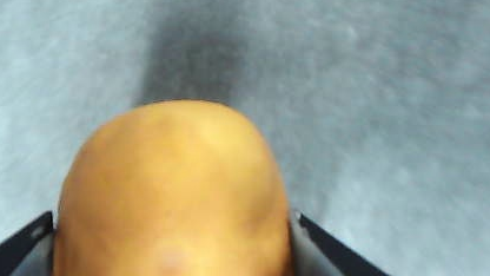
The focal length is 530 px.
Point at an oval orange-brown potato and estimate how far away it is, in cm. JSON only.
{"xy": [174, 273], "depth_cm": 9.7}
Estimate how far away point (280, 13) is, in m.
0.158
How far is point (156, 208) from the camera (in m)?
0.101
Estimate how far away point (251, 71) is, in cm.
16.2
